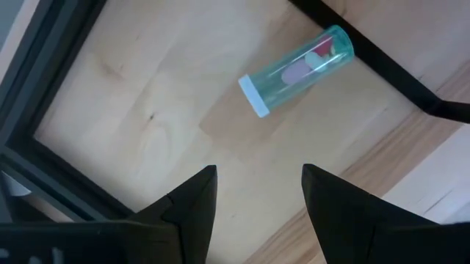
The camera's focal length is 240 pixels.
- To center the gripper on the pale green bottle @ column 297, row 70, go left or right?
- Pretty sure it's right.
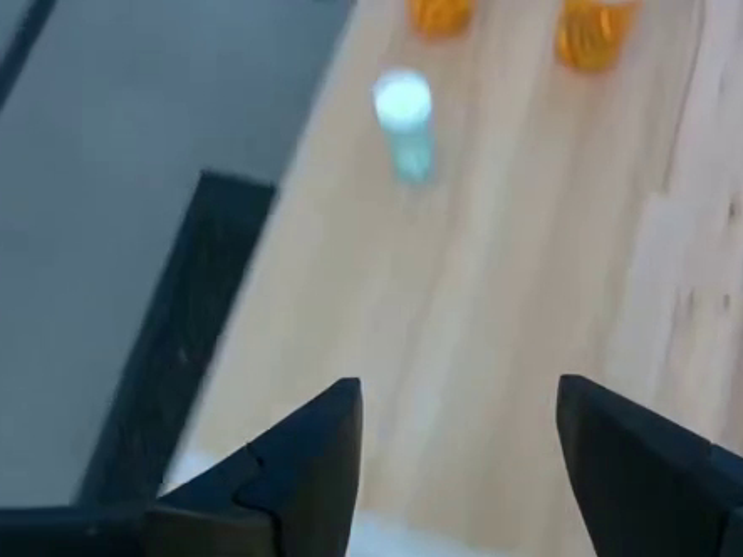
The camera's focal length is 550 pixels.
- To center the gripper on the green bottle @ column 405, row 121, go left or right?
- Pretty sure it's left.
